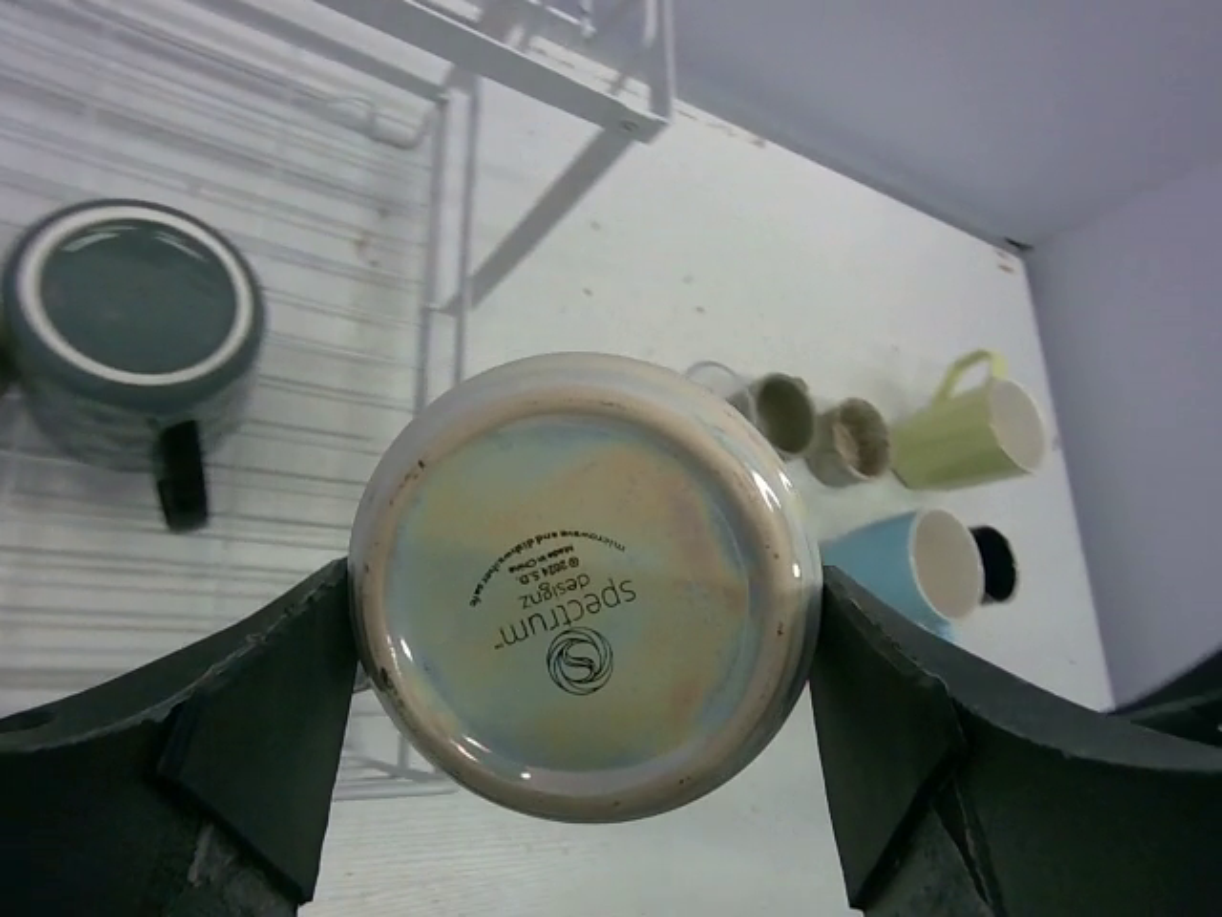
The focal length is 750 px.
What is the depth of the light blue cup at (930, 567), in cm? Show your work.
Physical size ≈ 9.5 cm
Edge pixels: (866, 525), (978, 598)
Size in the image = sqrt((978 - 866)^2 + (598 - 525)^2) = 134 px
Depth = focal length * physical size / size in the image = 750 * 9.5 / 134 = 53.2 cm
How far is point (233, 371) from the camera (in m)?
0.286
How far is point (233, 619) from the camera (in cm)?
37.9
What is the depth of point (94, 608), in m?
0.349
